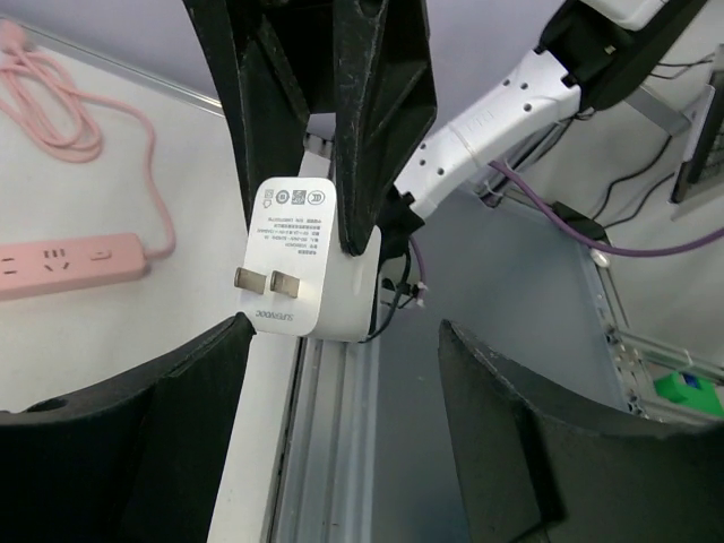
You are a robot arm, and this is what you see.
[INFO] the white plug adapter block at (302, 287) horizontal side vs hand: Left
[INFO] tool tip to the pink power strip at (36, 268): 383 mm
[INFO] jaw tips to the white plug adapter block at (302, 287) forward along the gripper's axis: 7 mm
